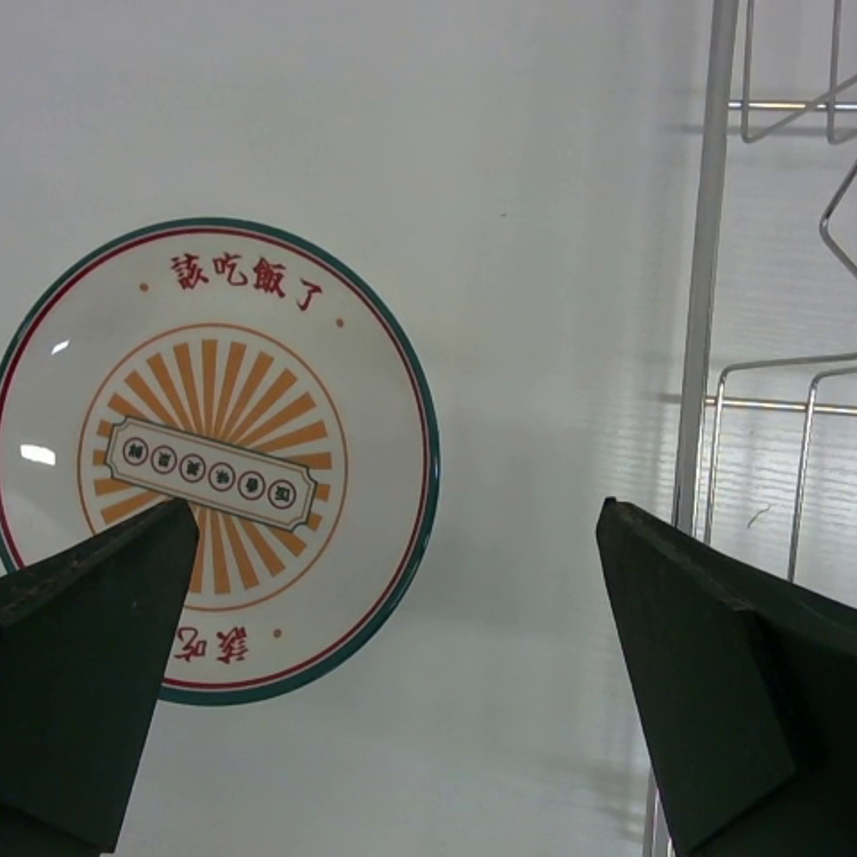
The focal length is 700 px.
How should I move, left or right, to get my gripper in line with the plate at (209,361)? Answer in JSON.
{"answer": "left"}

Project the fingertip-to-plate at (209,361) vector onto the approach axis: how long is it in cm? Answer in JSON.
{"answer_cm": 13.6}

